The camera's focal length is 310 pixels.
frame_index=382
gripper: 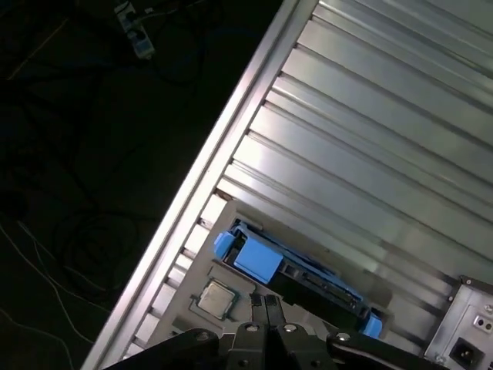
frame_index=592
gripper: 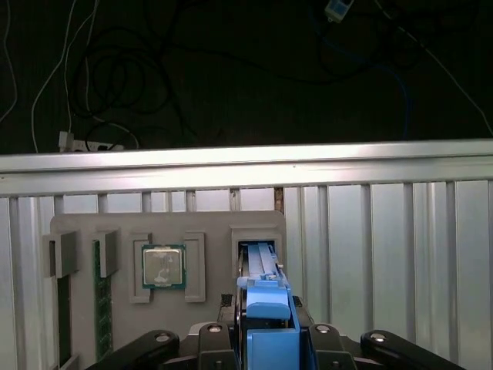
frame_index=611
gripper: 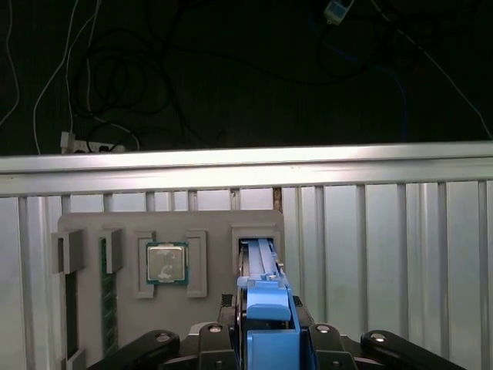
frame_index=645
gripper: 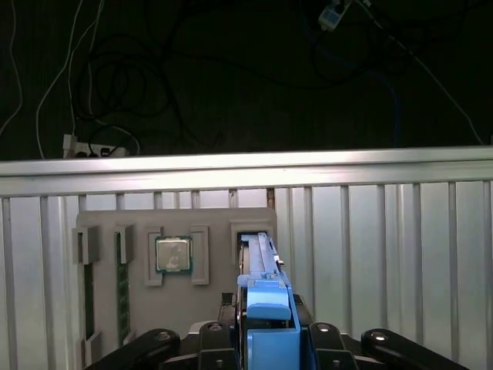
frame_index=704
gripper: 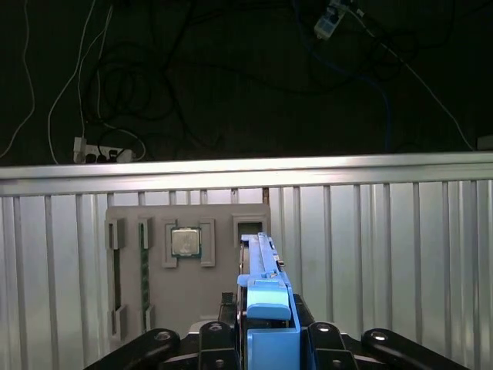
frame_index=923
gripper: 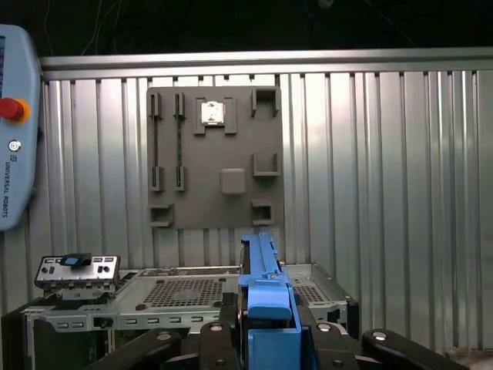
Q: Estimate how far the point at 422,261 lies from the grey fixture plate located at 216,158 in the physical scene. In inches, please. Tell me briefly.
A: Estimated: 14.6 in.
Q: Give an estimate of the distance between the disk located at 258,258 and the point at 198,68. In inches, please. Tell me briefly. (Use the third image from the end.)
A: roughly 43.8 in
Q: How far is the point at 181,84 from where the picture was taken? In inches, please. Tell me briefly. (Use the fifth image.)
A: Depth: 48.3 in.
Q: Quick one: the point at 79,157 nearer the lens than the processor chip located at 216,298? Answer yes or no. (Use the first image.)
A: No
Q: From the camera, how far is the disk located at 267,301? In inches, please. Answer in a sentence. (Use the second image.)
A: That's 4.9 in.
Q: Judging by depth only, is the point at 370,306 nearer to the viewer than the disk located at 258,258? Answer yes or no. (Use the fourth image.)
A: No
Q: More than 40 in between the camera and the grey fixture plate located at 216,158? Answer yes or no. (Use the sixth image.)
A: No
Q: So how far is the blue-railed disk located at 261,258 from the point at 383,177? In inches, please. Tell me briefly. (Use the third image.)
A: Approximately 6.6 in.
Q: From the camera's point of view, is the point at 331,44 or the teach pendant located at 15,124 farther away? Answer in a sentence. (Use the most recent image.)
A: The point at 331,44 is deeper.
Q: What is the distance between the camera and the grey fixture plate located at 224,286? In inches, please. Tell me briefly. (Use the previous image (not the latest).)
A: Depth: 15.1 in.
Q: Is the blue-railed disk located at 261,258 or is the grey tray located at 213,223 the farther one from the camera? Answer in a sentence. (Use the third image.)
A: The grey tray is further.
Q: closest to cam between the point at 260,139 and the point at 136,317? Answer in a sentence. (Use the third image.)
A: The nearer one is the point at 136,317.
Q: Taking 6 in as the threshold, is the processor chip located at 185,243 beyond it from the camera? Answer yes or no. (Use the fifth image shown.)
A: Yes
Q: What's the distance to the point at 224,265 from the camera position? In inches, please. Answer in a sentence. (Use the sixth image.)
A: I'd estimate 18.7 in.
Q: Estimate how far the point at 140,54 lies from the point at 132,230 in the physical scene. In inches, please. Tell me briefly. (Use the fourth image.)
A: Just about 41.4 in.
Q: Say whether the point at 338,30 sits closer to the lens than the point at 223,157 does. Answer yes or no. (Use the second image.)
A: No
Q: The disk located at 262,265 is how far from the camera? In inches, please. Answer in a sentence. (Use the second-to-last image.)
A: It's roughly 6.5 in from the lens.
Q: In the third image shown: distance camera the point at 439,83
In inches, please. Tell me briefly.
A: Maybe 44.5 in.
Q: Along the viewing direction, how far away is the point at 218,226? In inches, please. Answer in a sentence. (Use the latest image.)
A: That's 18.5 in.
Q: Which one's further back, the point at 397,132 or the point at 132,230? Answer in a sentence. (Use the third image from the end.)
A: I think the point at 397,132.
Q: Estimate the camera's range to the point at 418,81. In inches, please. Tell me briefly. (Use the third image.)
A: Roughly 44.3 in from the viewpoint.
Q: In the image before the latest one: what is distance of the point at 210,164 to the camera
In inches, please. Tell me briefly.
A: 15.4 in or so.
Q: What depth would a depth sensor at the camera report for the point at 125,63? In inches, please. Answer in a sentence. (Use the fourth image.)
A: I'd estimate 45.4 in.
